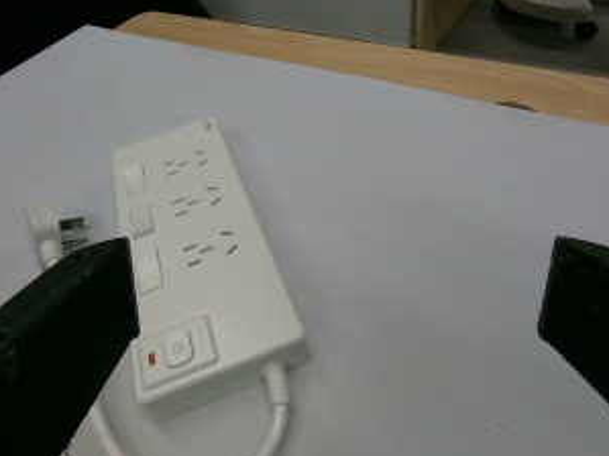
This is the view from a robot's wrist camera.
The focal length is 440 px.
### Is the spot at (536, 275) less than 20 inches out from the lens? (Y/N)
Y

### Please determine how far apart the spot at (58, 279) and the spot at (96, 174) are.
12.8 inches

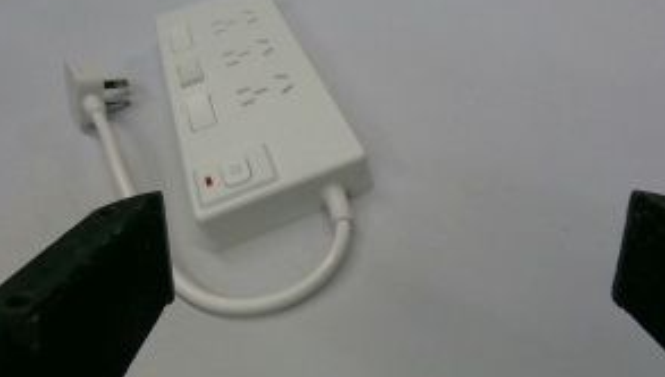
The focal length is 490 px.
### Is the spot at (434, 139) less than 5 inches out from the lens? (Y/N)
N

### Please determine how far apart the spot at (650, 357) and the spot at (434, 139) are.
5.5 inches

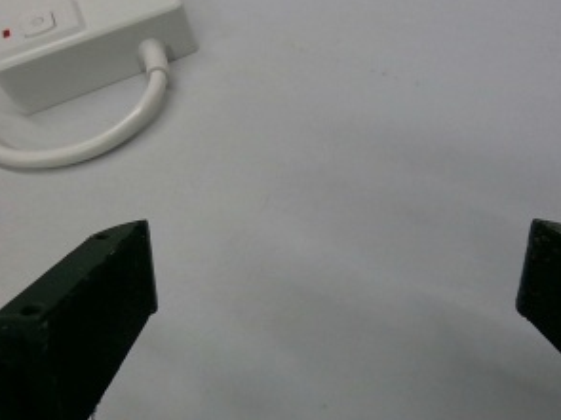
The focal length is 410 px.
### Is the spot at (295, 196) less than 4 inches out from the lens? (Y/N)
N

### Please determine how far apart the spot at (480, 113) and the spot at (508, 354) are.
3.7 inches

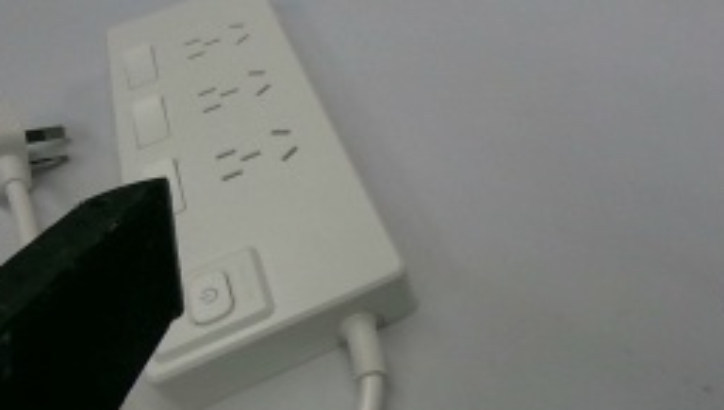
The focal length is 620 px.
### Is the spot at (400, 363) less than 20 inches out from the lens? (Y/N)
Y

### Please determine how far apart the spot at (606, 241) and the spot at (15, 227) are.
8.9 inches

